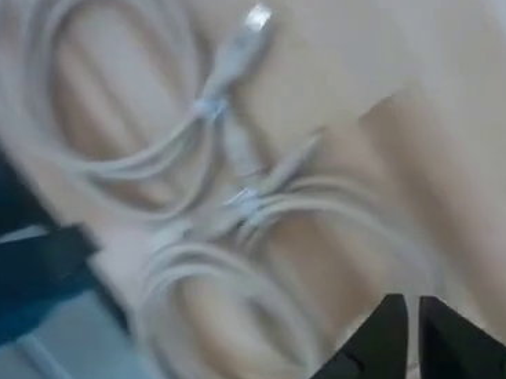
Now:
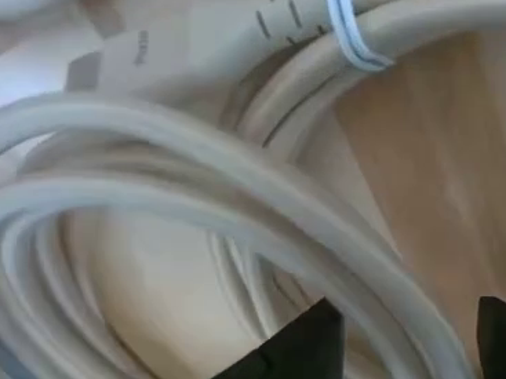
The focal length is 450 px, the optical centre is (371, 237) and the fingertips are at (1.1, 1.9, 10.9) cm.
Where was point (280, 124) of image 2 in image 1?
[246, 242]
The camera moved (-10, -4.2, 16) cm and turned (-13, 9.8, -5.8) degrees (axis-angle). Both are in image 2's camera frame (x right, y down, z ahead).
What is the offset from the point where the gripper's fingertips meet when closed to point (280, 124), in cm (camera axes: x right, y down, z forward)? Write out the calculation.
Same point in image 1: (246, 242)
Lens distortion: small
Corrected for the turn = (246, 242) rotated by (13, -9.8, 5.8) degrees = (159, 117)
Disparity in x = 159 − 280 = -121 px
Pixels from centre = 159 − 371 = -212 px
Depth = (focal length × move right − pixels from centre × move ahead) / disparity = (450 × (-10) − (-212) × 16) / (-121) = (-4500 − (-3392)) / (-121) = -1108 / (-121) = 9.2 cm
Right of the camera = (x − centre x) × depth / focal length = (280 − 371) × 9.2 / 450 = -1.9 cm
Down from the camera = (y − centre y) × depth / focal length = (124 − 237) × 9.2 / 450 = -2.3 cm
Offset = (right, down, depth) − fingertips = (-1.9, -2.3, 9.2) − (1.1, 1.9, 10.9) = (-3.0, -4.2, -1.7) cm
Between the fingers? no
